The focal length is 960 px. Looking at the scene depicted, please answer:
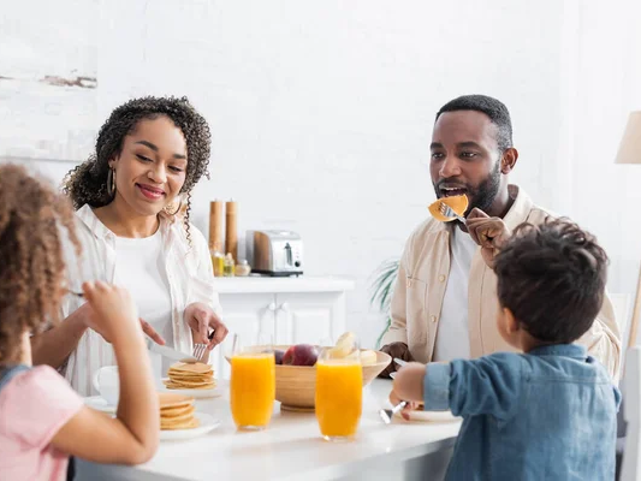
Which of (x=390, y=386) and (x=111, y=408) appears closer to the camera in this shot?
(x=111, y=408)

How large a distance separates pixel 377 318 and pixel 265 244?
919 mm

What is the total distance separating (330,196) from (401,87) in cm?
71

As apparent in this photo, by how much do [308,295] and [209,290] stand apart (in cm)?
146

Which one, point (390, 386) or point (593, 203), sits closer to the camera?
point (390, 386)

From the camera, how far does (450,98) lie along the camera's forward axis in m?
4.94

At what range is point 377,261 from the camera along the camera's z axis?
4736 mm

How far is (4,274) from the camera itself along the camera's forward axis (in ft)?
4.05

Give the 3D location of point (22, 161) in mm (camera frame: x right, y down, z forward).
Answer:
(-426, -112, 1362)

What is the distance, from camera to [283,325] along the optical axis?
386 centimetres

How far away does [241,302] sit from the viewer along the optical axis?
12.3 ft

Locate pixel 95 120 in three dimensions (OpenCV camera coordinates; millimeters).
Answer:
(-892, -474, 3787)

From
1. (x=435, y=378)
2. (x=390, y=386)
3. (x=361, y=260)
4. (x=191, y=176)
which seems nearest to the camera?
(x=435, y=378)

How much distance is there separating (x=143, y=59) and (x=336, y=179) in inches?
44.1

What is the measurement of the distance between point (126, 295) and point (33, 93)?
2427 millimetres

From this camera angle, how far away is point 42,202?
1289 millimetres

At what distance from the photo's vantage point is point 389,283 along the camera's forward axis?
4612mm

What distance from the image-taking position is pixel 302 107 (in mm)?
4460

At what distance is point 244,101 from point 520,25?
184 cm

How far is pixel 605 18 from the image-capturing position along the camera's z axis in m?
5.16

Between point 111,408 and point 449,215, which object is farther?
point 449,215

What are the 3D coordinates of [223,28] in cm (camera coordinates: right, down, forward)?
(-43, -93, 419)

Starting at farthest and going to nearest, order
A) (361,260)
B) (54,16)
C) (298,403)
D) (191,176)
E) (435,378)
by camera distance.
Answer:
1. (361,260)
2. (54,16)
3. (191,176)
4. (298,403)
5. (435,378)
